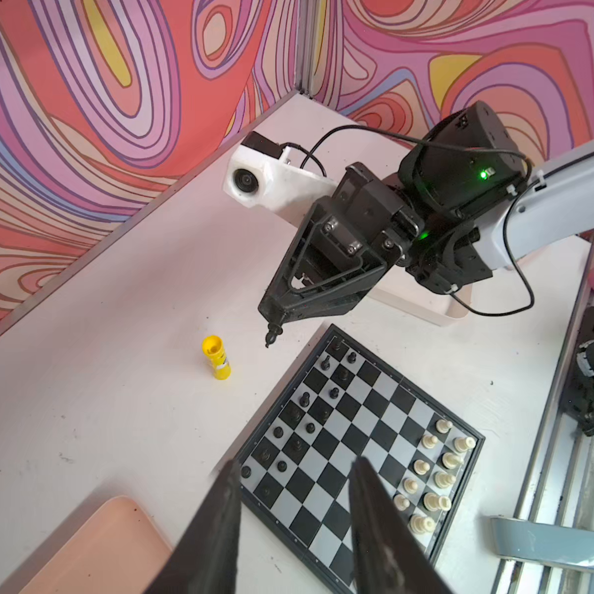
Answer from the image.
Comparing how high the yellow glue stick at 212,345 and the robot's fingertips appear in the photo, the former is higher.
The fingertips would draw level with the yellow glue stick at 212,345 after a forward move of 28 centimetres.
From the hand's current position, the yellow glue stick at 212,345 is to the left.
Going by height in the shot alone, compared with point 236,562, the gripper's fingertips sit higher.
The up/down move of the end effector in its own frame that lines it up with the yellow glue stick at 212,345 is 15 centimetres down.
